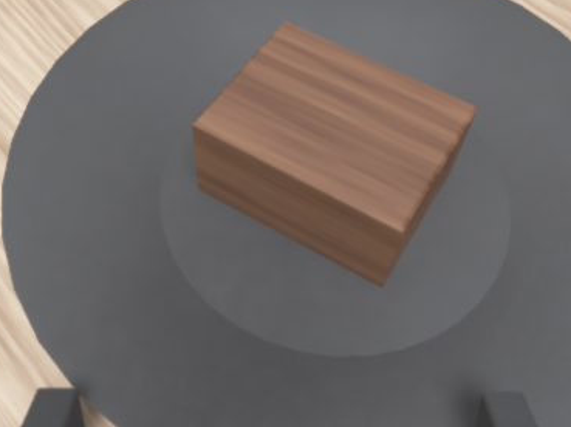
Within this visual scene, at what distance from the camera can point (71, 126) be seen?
6.95 inches

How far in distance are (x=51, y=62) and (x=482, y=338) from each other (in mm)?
145

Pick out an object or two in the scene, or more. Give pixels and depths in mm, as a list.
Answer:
- plate (294, 327): 160 mm
- block (330, 149): 154 mm

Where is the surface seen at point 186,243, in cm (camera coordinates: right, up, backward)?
(-2.4, -0.7, -17.1)

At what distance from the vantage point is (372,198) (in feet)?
0.48

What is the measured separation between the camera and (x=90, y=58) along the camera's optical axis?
0.19m

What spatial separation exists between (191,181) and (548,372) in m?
0.10

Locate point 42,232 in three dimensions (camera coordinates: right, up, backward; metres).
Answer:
(-0.055, -0.004, -0.158)

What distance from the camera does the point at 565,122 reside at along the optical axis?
18.7cm

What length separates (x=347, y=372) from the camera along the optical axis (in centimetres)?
15.2

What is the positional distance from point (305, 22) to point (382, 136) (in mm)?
66

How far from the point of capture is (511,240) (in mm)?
175

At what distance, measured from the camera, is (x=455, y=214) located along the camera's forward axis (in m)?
0.18

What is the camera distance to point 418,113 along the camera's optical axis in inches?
6.36

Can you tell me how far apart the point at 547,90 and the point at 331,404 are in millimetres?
108
